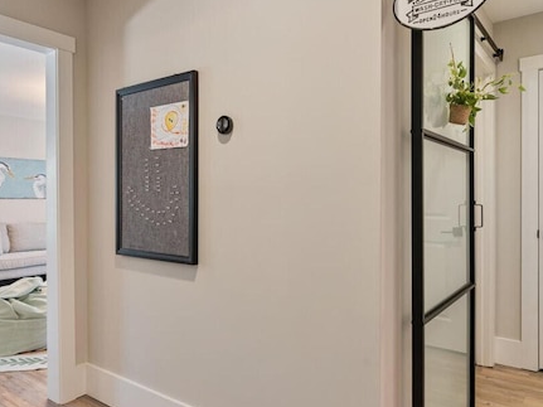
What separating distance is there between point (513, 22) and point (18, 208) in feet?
22.9

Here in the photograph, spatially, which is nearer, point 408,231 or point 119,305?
point 408,231

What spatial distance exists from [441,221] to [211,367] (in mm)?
1276

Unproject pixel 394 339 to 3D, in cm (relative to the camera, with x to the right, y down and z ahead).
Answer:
(48, 54, 177)

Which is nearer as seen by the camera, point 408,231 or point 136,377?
point 408,231

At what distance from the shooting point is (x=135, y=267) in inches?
96.5

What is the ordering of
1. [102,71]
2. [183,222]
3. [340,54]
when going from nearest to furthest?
[340,54] < [183,222] < [102,71]

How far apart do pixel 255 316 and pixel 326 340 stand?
36 centimetres

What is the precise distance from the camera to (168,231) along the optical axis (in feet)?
7.44

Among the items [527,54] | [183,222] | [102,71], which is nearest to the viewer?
[183,222]

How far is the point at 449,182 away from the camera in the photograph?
2130 millimetres

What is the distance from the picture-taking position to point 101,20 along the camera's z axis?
265 cm

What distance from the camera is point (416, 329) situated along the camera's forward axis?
174cm

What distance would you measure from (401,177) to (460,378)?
1239mm

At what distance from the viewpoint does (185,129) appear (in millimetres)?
2187

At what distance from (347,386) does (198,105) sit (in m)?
1.42

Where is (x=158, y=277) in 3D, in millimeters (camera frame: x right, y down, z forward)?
(-617, 403, 2347)

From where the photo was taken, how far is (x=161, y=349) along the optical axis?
7.66 feet

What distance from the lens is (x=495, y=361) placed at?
348cm

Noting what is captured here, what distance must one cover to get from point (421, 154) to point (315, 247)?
0.54 meters

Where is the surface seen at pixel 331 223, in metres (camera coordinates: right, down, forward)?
(0.23, 0.08, 1.73)

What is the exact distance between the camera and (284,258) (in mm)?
1861

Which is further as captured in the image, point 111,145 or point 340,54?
point 111,145
